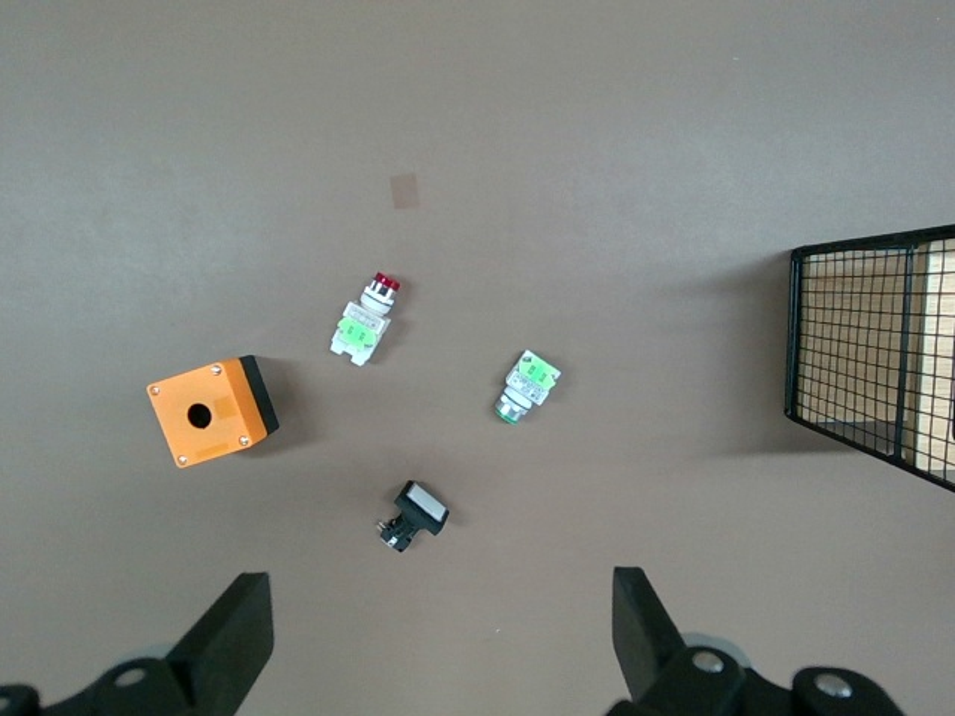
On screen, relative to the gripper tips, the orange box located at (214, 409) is higher.
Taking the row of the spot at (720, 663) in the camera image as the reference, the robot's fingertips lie above it.
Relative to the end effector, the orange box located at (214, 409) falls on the left.
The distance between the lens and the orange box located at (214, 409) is 0.487 metres.
